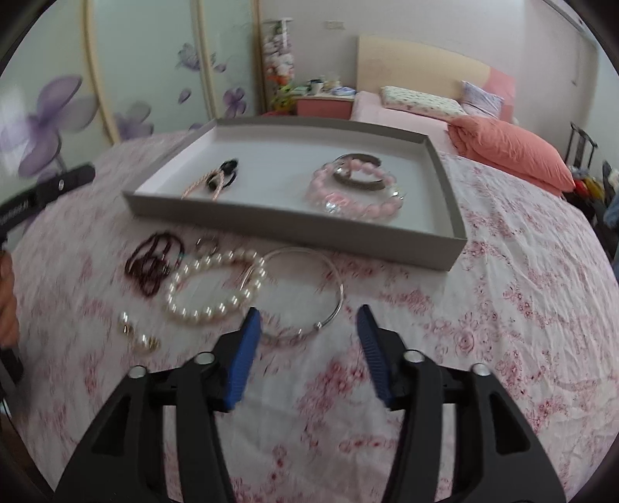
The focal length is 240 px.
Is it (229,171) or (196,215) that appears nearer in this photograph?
(196,215)

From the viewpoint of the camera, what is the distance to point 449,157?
297mm

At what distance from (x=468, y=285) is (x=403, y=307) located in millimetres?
62

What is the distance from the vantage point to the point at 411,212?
207 mm

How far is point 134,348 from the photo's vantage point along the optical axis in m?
0.12

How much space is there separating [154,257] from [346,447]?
0.645ft

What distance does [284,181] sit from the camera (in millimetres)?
242

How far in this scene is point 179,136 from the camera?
384mm

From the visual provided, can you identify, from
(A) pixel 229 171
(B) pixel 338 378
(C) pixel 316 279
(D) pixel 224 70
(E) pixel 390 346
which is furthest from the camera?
(D) pixel 224 70

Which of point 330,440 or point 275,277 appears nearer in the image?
point 330,440

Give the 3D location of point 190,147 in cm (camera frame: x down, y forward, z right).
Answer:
(-15.0, 29.0, -17.1)

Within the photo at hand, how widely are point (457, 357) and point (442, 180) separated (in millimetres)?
166

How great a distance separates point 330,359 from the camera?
126 millimetres

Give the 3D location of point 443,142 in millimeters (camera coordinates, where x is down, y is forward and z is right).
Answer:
(-597, 1062, 737)

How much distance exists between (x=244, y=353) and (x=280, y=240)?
4.41 inches

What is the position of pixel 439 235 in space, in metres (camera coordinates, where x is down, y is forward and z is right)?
(-0.010, 0.139, 0.084)

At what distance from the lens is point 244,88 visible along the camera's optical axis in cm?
158.9

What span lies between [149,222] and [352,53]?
216.1cm

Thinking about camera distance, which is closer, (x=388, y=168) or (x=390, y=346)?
(x=390, y=346)

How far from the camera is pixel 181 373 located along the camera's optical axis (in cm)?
6.3

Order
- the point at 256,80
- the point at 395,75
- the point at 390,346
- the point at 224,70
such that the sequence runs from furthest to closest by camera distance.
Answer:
the point at 256,80 > the point at 395,75 > the point at 224,70 > the point at 390,346

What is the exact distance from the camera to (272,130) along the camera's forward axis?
1.039ft

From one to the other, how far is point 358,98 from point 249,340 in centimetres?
193.0
